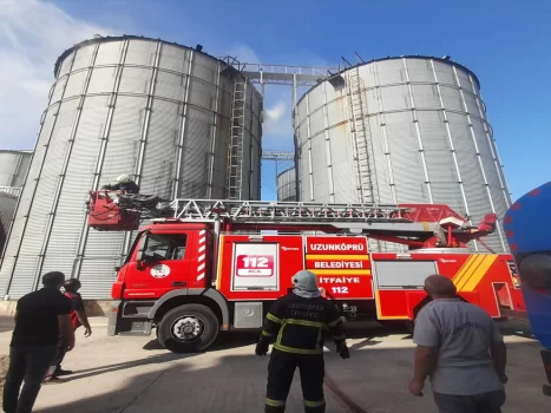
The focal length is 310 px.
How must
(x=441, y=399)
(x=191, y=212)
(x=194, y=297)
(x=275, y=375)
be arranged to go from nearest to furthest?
1. (x=441, y=399)
2. (x=275, y=375)
3. (x=194, y=297)
4. (x=191, y=212)

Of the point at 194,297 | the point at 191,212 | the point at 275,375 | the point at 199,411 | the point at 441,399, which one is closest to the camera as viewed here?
the point at 441,399

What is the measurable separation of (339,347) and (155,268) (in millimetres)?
5337

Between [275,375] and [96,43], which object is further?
[96,43]

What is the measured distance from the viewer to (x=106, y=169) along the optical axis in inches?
645

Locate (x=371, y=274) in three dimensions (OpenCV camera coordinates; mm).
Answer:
(2423, 1704, 7638)

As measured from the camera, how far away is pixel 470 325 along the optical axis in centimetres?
213

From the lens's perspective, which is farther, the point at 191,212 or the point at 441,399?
the point at 191,212

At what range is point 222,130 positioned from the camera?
65.4ft

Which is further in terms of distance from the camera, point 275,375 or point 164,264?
point 164,264

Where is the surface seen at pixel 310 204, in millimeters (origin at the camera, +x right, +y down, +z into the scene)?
(1106, -57, 9355)

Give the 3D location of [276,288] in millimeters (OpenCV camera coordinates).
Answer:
(47, 1952, 7325)

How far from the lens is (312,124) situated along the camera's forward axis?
22206 millimetres

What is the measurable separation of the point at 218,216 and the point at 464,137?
16.4m

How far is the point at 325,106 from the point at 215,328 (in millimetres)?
18158

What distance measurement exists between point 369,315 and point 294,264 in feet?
7.96

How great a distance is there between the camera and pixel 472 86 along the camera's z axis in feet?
65.5

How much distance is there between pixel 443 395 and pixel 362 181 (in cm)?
1670

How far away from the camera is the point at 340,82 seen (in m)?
20.9

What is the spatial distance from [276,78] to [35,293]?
24.3 metres

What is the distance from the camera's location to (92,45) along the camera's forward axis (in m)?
19.2

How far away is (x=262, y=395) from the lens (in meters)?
4.23

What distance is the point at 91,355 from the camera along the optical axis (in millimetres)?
6862
